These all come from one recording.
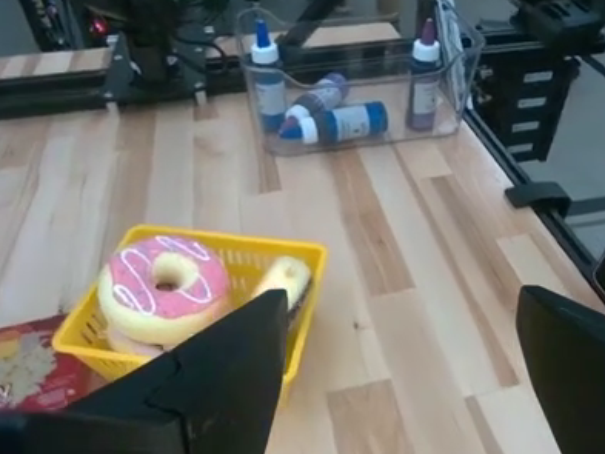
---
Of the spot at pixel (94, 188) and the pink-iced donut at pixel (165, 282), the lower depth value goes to the pink-iced donut at pixel (165, 282).
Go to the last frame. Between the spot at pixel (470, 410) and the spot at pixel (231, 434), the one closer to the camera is the spot at pixel (231, 434).
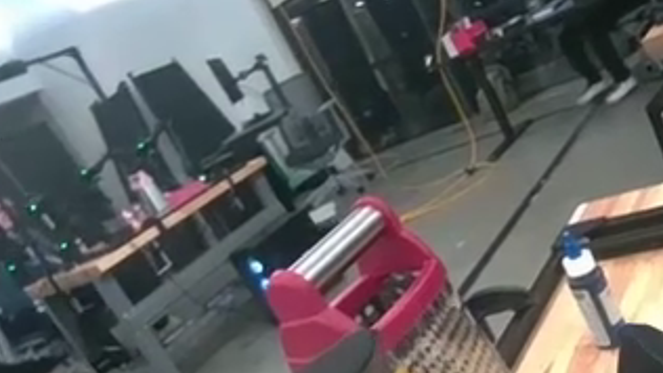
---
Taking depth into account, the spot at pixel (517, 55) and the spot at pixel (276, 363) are 299.6 cm apart.
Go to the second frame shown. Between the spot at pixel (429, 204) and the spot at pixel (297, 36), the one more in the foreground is the spot at pixel (429, 204).
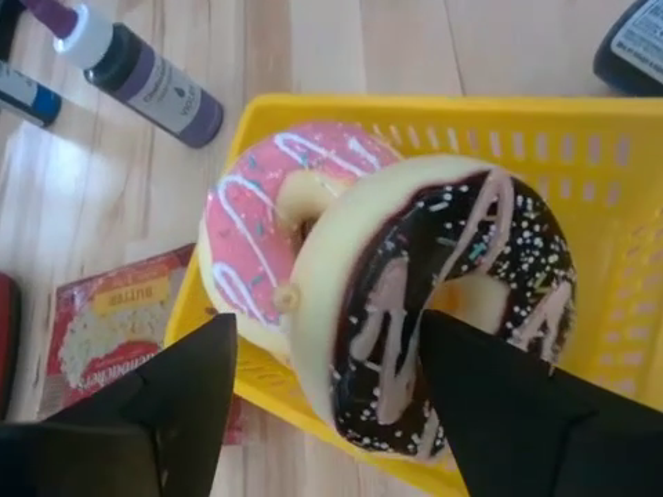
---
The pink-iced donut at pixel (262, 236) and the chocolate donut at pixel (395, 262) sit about 6.2 cm from each other.
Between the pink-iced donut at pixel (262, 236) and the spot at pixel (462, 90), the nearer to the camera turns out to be the pink-iced donut at pixel (262, 236).
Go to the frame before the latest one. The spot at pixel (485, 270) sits 316.9 cm from the camera.
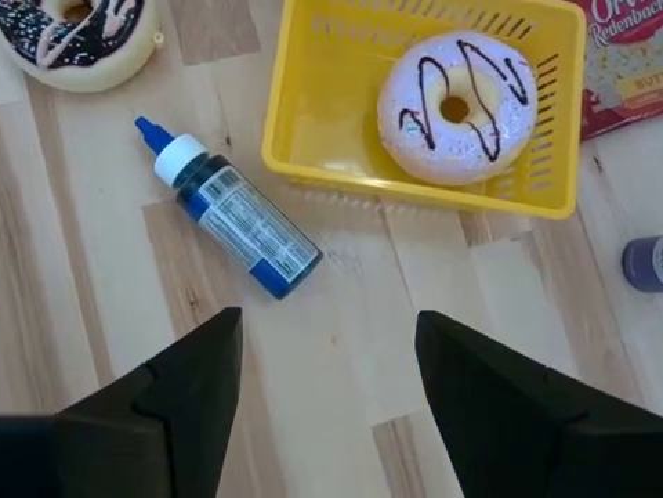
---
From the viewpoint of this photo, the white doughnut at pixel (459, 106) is 25.3 cm away.
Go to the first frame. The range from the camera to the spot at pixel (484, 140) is 55.9 cm.
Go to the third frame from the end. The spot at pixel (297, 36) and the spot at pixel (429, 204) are 188.8 cm apart.
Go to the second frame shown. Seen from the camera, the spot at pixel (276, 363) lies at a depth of 350.6 cm.
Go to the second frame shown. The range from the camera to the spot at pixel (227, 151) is 476.0 cm.
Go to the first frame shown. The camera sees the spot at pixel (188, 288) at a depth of 33.9 cm.
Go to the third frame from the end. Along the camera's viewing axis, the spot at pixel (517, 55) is 508.7 cm out.
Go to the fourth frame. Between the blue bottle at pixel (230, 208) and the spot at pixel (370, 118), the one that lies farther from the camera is the spot at pixel (370, 118).
